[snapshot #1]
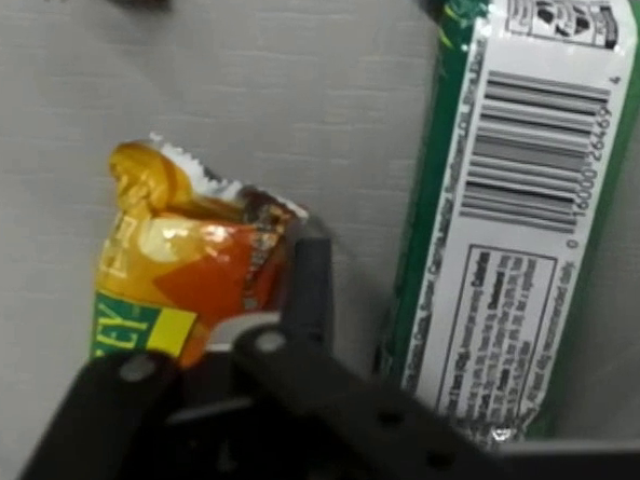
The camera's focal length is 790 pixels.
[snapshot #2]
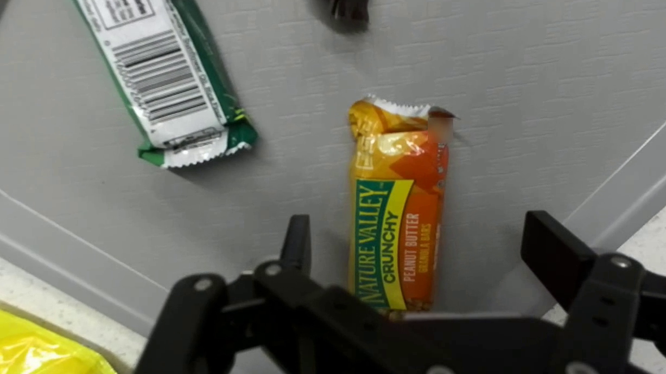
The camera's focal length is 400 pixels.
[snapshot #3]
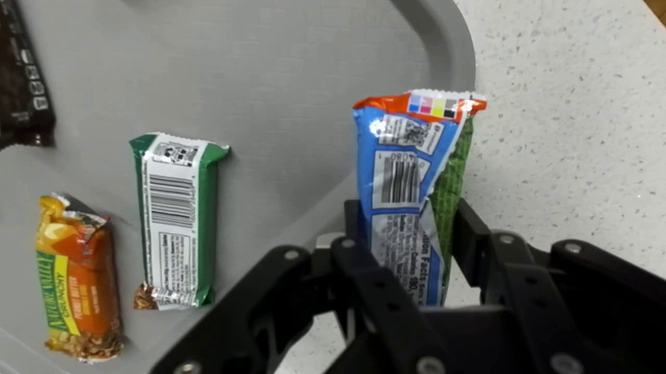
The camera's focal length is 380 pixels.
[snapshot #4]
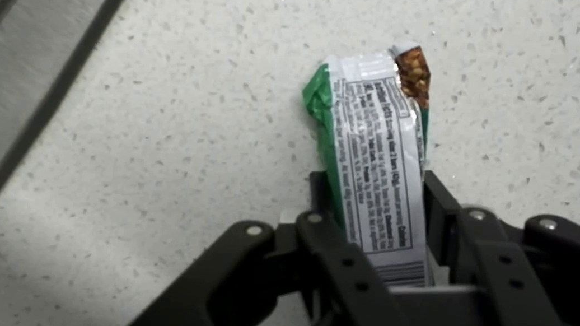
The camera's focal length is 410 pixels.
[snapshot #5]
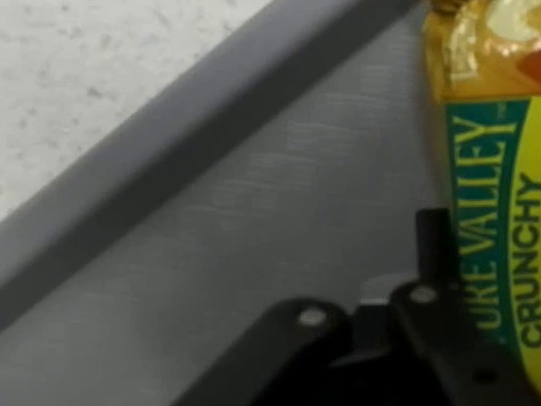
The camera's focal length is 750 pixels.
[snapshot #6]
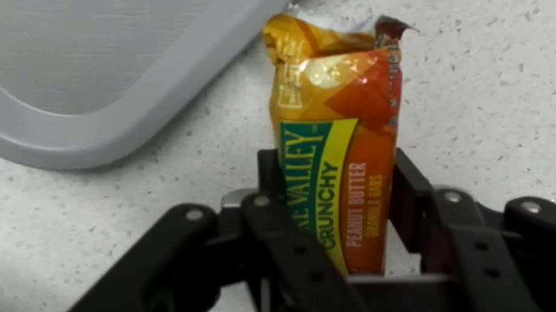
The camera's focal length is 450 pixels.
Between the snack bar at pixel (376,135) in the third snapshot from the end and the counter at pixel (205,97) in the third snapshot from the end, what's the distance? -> approx 7.5 cm
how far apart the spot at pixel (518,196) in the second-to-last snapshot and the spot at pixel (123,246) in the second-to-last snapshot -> Best guess: 10.4 cm.
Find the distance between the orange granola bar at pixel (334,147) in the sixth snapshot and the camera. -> Looks like 14.1 cm.
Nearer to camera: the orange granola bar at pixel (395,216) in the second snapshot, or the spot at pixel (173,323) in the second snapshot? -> The spot at pixel (173,323) in the second snapshot, by the look of it.
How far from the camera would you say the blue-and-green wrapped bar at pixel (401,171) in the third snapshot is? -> Roughly 14.0 cm.
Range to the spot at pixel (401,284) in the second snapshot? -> About 18.5 cm.
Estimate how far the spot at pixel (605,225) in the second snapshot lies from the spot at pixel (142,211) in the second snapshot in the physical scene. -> That's roughly 22.8 cm.
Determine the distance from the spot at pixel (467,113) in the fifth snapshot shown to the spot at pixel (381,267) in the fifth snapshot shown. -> 6.3 cm
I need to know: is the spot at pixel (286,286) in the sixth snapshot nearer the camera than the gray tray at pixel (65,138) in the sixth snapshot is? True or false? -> true
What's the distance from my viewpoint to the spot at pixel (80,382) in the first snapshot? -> Its depth is about 11.3 cm.
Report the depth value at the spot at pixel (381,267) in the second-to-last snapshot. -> Close to 19.0 cm.
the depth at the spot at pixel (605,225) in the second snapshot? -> About 18.7 cm.
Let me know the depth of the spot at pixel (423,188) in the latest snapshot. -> That's 13.7 cm.
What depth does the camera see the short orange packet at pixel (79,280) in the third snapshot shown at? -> Looks like 24.5 cm.
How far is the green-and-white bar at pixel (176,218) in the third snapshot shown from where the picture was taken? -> The depth is 22.7 cm.
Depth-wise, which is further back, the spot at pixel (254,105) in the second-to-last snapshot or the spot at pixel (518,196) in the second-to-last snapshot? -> The spot at pixel (254,105) in the second-to-last snapshot, by depth.
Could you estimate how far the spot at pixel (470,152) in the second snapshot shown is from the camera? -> Looks like 18.9 cm.
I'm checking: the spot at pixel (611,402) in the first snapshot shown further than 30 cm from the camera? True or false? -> false
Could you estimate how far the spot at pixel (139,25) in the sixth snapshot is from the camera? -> Roughly 17.9 cm.
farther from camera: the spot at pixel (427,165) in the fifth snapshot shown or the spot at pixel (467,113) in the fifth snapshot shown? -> the spot at pixel (427,165) in the fifth snapshot shown
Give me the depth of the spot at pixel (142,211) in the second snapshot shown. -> The camera is 20.2 cm from the spot at pixel (142,211) in the second snapshot shown.
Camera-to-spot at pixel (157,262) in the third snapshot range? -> About 24.1 cm from the camera.
